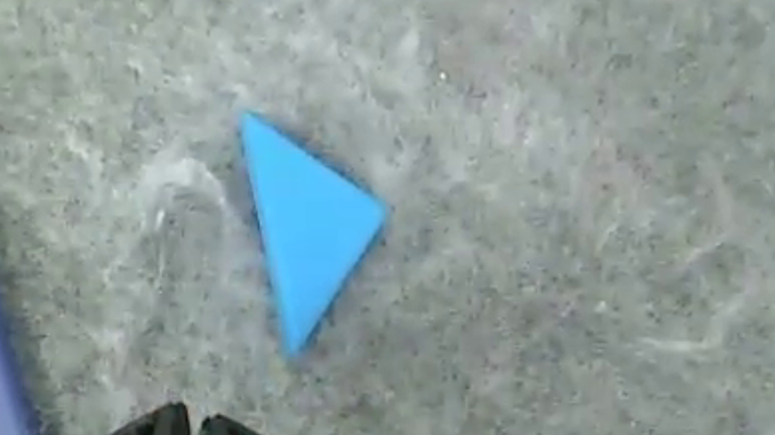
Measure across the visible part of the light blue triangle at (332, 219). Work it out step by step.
Actual size: about 2.5 cm
Edges: (260, 235), (383, 209)
Size in the image = sqrt((383 - 260)^2 + (235 - 209)^2) = 126 px
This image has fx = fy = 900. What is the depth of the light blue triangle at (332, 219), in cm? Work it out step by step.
Depth = focal length * actual size / size in the image = 900 * 2.5 / 126 = 17.9 cm
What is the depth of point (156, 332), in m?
0.18
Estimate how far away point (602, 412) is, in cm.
18.4
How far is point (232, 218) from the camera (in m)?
0.18
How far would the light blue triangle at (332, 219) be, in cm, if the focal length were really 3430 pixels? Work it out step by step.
Depth = focal length * actual size / size in the image = 3430 * 2.5 / 126 = 68.1 cm
